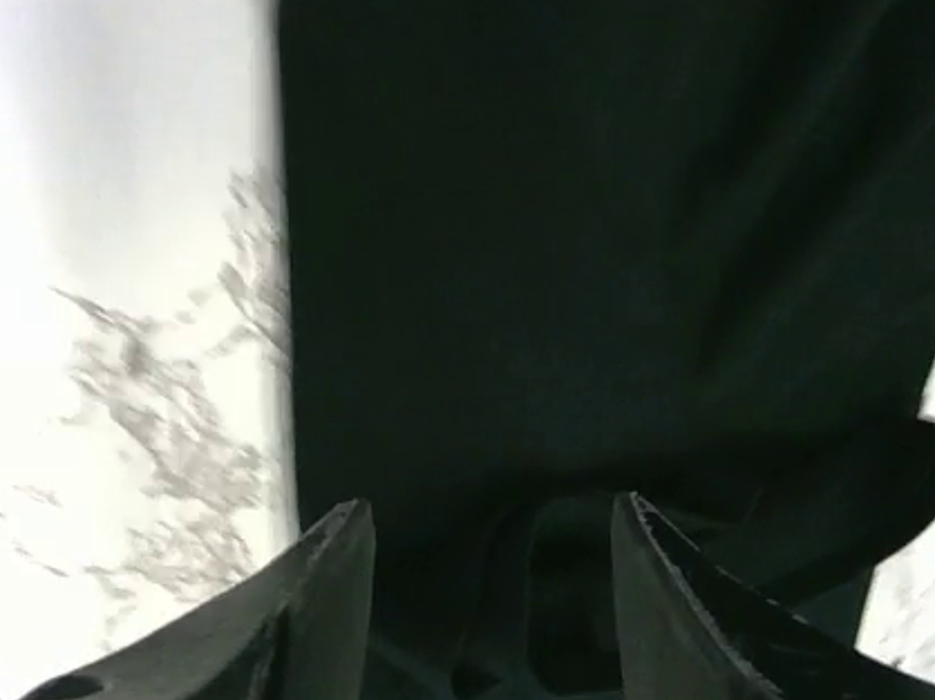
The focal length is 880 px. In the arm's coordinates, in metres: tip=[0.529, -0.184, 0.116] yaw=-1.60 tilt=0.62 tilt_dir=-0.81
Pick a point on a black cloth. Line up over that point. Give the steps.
Black cloth: pixel (652, 184)
Going straight down, the gripper lands at: (332, 334)
Offset right in the picture ≈ 0.093 m
Offset up in the picture ≈ 0.029 m
Picture right, in the arm's axes = (cos(yaw), sin(yaw)) = (cos(-1.60), sin(-1.60)) = (-0.029, -1.000)
Picture up, in the arm's axes = (-sin(yaw), cos(yaw)) = (1.000, -0.029)
Move = offset right × picture right + offset up × picture up = 0.093 × (-0.029, -1.000) + 0.029 × (1.000, -0.029) = (0.026, -0.094) m
New position = tip + move = (0.529, -0.184) + (0.026, -0.094) = (0.555, -0.278) m
Length of the move = √(0.026² + (-0.094)²) = 0.098 m
Lined up to begin with (within 0.02 m)? 0.098 ≥ 0.02, so no
